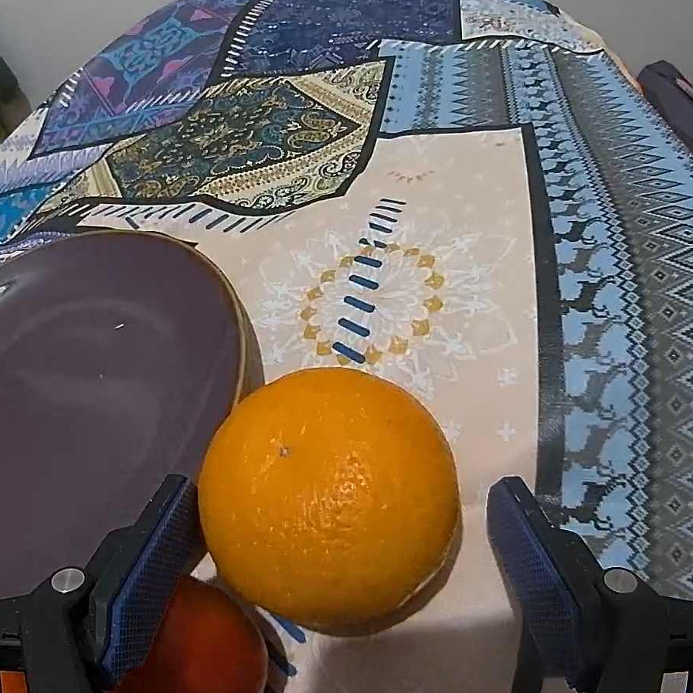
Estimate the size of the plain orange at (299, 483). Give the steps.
Actual size: about 5.9 cm
Endpoints: (210, 443), (452, 552)
Size in the image = sqrt((452 - 210)^2 + (552 - 443)^2) = 265 px
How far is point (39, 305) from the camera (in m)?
0.199
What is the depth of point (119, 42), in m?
0.406
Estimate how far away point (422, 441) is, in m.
0.096
